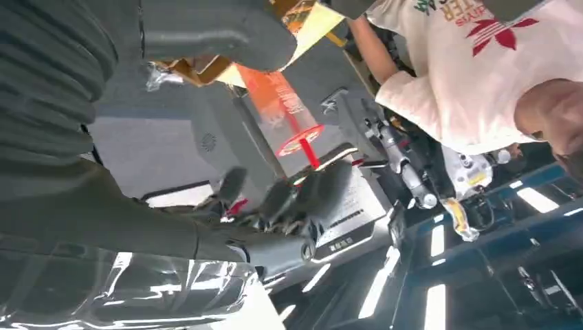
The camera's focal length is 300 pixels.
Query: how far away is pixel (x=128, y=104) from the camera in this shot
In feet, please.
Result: 5.6 feet
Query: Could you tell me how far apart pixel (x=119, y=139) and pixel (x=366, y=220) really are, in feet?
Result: 16.5 feet
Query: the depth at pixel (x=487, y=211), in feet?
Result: 6.1 feet
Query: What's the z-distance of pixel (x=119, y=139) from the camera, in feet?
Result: 6.4 feet
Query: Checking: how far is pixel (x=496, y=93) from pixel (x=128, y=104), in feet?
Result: 5.8 feet
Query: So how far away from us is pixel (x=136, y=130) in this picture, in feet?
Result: 6.5 feet
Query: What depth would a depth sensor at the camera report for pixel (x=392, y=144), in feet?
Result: 6.1 feet
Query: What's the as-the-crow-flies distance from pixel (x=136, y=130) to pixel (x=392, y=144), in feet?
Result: 5.5 feet
